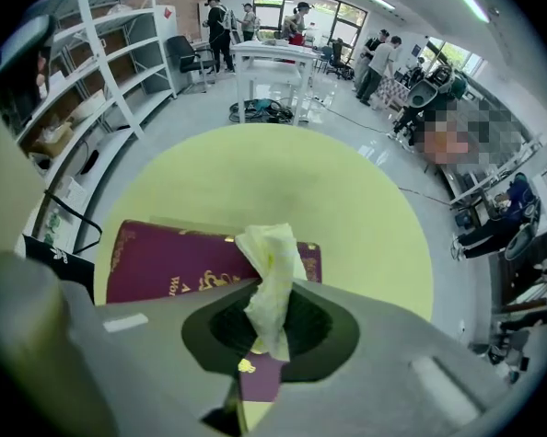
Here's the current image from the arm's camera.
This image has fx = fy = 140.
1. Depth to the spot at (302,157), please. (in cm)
22.8
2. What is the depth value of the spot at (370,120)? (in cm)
170.1
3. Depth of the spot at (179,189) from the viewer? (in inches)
7.4
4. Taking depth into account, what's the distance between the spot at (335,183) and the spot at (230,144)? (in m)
0.197
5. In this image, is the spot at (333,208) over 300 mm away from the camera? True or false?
False
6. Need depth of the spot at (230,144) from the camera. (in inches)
8.8
